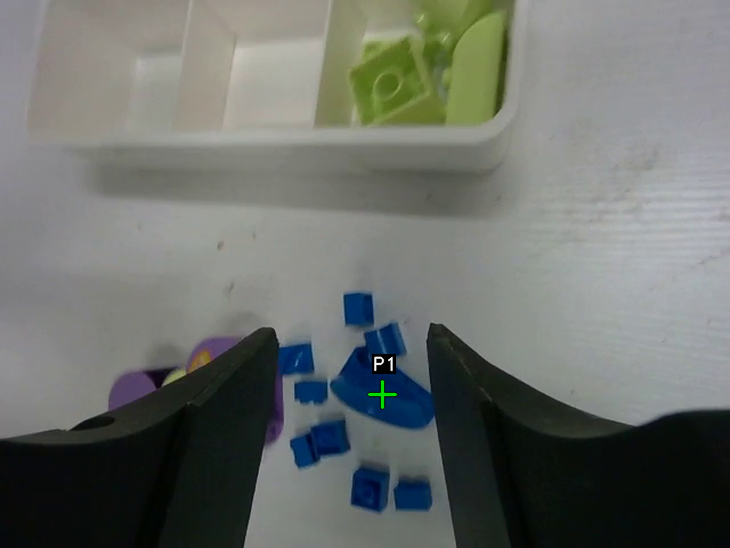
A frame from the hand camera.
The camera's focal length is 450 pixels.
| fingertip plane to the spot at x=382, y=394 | 7mm. |
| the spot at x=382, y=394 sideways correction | Right by 12mm. |
